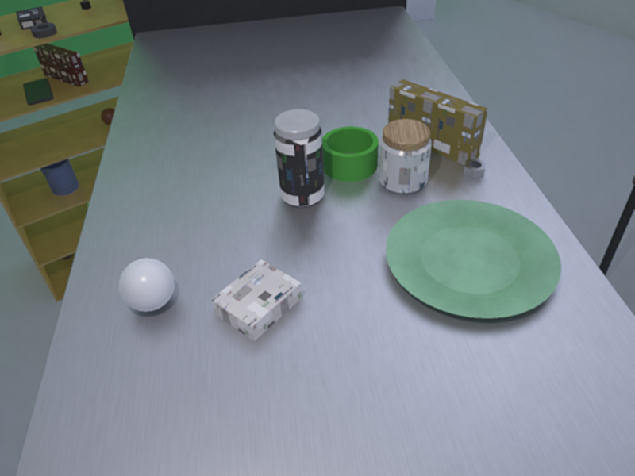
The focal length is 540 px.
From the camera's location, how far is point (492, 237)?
0.765 meters

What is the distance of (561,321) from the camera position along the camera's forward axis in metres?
0.656

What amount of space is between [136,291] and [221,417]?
0.611 feet

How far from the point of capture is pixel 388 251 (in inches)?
29.06

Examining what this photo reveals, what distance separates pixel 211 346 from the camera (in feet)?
2.144

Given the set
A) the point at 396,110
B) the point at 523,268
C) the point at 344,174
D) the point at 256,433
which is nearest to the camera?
the point at 256,433

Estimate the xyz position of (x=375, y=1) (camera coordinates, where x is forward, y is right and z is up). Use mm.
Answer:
(1445, 153, 627)

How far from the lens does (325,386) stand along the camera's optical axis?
605 mm

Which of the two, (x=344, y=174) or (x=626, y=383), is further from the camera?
(x=344, y=174)

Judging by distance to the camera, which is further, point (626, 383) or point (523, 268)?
point (523, 268)

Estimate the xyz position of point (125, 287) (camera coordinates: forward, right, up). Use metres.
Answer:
(0.660, -0.234, -0.060)

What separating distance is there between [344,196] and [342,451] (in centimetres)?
41.8

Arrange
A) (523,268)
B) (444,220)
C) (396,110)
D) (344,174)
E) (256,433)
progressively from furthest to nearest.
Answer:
(396,110) > (344,174) > (444,220) > (523,268) > (256,433)

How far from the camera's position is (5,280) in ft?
6.728

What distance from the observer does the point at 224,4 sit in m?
1.394

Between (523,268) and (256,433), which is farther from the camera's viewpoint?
(523,268)

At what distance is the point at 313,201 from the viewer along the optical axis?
83.6cm

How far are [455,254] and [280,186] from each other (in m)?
0.281

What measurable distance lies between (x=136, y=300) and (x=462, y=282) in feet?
1.345

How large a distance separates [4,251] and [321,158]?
6.121ft

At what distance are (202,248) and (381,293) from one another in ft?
0.873

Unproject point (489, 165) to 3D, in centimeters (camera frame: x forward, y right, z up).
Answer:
(90.1, 28.5, 12.0)

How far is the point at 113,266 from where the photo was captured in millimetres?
765
